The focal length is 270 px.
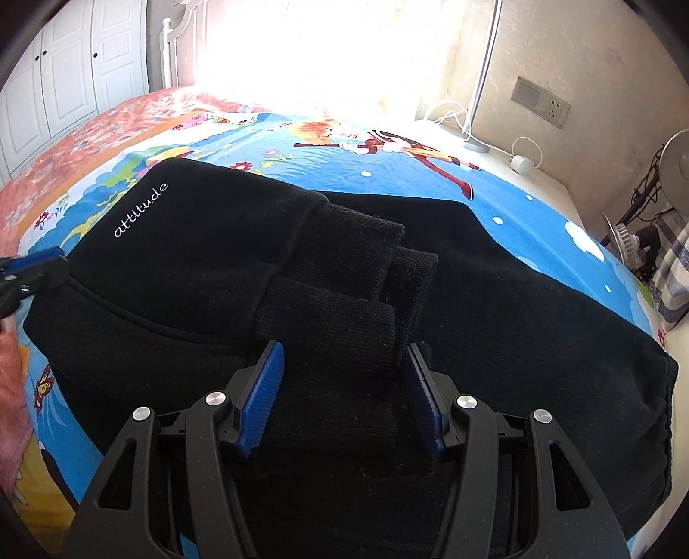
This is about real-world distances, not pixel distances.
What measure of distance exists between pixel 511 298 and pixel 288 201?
0.17 metres

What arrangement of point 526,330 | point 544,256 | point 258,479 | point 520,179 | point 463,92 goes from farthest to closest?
1. point 463,92
2. point 520,179
3. point 544,256
4. point 526,330
5. point 258,479

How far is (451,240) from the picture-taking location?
0.19 metres

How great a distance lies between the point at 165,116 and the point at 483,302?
0.99m

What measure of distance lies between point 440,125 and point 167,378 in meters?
0.79

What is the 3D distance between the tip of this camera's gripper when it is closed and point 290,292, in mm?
45

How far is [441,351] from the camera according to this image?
0.14 meters

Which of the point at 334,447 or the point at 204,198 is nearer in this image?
the point at 334,447

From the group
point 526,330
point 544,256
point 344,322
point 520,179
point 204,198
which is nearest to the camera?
point 344,322

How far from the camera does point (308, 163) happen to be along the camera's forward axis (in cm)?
30.8

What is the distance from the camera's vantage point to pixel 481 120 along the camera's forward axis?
23.67 inches

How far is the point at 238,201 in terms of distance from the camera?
0.17 metres

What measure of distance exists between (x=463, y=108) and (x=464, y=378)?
784mm

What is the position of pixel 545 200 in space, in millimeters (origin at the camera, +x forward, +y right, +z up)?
(438, 431, 185)

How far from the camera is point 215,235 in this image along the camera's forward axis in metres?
0.15

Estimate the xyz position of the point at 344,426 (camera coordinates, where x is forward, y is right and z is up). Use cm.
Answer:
(9.9, -0.1, -5.9)

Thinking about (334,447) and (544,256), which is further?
(544,256)

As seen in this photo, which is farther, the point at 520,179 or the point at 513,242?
the point at 520,179

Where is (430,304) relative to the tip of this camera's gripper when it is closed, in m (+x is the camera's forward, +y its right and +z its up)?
(0.025, 0.049, 0.025)

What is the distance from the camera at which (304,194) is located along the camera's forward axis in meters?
0.17

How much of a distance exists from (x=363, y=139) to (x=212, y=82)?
113.9cm

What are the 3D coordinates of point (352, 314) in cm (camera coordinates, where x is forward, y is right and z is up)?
(12.5, 0.2, -1.4)

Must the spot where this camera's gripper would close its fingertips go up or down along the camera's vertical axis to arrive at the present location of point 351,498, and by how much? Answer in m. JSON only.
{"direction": "down", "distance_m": 0.049}

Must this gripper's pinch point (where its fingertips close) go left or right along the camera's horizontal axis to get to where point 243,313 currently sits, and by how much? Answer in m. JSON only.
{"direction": "left", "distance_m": 0.052}

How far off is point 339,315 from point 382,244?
1.92 inches

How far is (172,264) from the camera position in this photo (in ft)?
0.46

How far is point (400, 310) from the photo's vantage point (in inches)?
5.25
